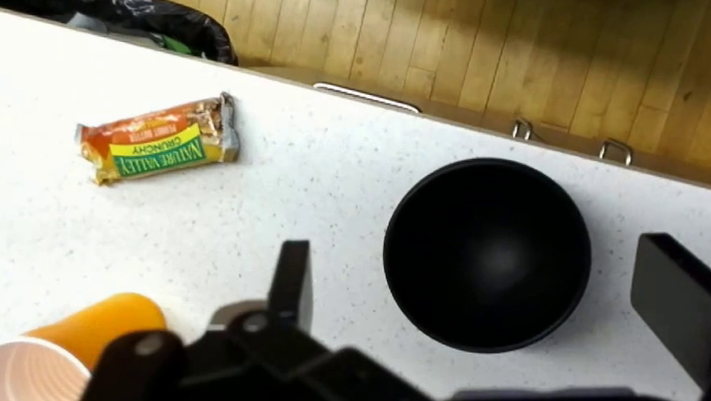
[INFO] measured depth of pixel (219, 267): 17.8 in
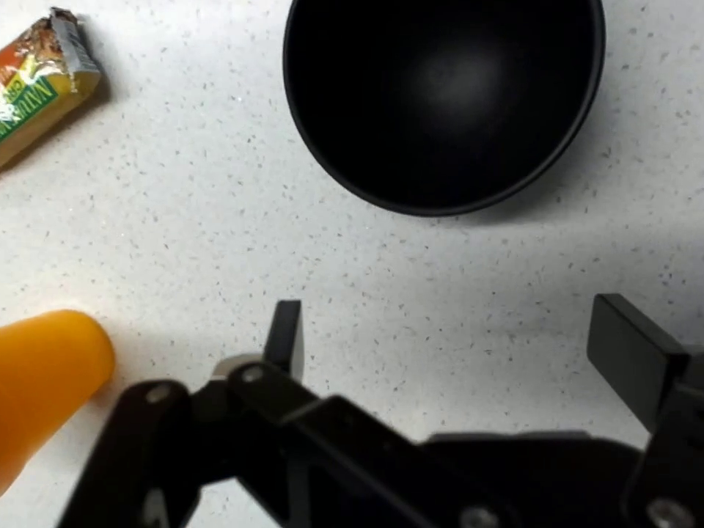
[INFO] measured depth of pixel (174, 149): 11.8 in
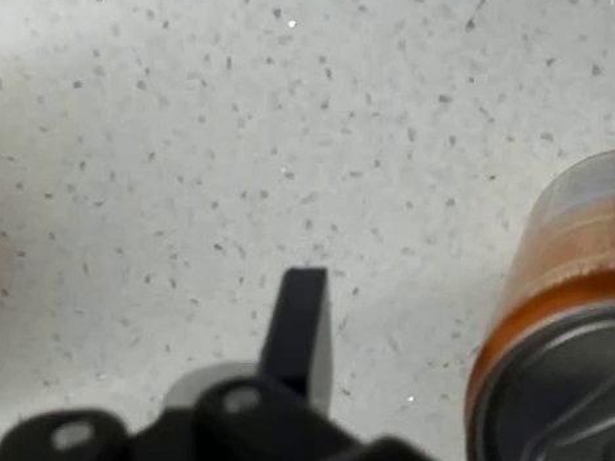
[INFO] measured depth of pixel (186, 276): 10.8 in
